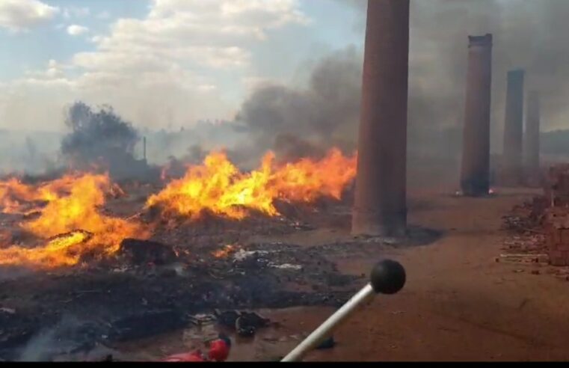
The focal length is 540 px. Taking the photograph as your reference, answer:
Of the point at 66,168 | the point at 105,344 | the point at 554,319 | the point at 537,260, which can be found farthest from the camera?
the point at 66,168

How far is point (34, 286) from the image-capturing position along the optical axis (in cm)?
838

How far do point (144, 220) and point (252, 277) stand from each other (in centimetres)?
611

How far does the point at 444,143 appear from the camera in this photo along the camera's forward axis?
31.9m

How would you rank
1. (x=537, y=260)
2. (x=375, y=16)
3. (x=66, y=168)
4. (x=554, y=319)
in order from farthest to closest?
1. (x=66, y=168)
2. (x=375, y=16)
3. (x=537, y=260)
4. (x=554, y=319)

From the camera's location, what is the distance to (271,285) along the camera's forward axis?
30.5ft

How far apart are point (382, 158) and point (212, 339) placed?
8.52 metres

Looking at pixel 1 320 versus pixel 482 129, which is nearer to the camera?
pixel 1 320

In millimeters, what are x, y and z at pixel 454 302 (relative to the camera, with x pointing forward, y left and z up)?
(8664, -2713, -1886)

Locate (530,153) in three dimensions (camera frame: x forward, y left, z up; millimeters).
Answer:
(34375, -15533, 1912)

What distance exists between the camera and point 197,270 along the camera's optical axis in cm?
965

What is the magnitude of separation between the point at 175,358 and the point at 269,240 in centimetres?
971

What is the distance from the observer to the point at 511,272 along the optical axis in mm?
10758

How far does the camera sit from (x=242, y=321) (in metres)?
7.23

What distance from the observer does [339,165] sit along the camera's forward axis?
75.8ft

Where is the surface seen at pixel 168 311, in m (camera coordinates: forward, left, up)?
(7.66, 1.63, -1.79)

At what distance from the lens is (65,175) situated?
83.5 feet

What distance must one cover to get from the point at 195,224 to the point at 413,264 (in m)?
5.91

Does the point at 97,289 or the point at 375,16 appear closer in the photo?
the point at 97,289

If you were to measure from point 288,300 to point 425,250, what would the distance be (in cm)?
576

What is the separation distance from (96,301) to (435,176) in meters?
27.5

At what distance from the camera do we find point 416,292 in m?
9.15

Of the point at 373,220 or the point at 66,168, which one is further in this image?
the point at 66,168
